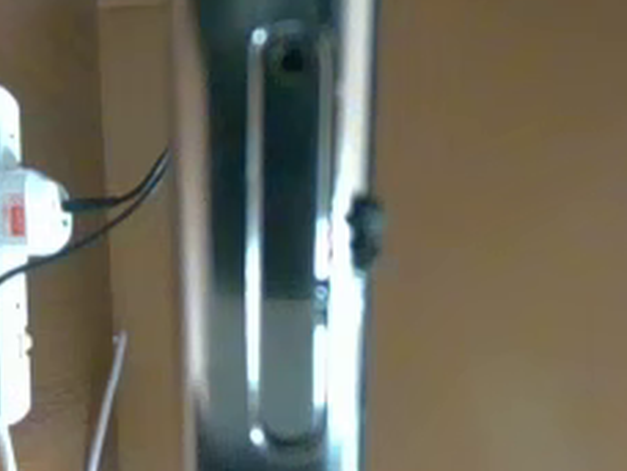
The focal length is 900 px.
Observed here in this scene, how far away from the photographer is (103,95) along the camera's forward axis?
3.092 ft

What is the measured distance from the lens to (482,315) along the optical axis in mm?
882

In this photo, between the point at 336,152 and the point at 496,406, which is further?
the point at 496,406

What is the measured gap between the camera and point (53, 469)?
0.688 meters

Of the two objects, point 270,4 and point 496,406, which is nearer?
point 270,4

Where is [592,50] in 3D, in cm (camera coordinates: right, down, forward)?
(27.6, -18.2, 89.5)

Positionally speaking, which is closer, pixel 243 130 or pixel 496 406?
pixel 243 130

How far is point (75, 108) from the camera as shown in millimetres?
826

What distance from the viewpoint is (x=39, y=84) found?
720mm

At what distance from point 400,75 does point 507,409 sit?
0.346 m

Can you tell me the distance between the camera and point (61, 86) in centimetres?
78.6

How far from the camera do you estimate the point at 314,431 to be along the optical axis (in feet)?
0.192

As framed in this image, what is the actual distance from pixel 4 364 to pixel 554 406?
552 mm

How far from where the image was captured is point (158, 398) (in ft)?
3.000

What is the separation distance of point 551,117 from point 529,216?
0.101m

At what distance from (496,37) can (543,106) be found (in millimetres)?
83

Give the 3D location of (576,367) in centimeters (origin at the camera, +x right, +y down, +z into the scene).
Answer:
(25.7, 13.0, 87.8)

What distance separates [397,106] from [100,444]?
0.438 m

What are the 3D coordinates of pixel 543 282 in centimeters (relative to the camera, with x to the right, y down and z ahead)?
(22.5, 4.6, 88.3)

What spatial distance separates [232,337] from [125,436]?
0.896 metres

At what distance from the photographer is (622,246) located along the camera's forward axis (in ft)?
2.899
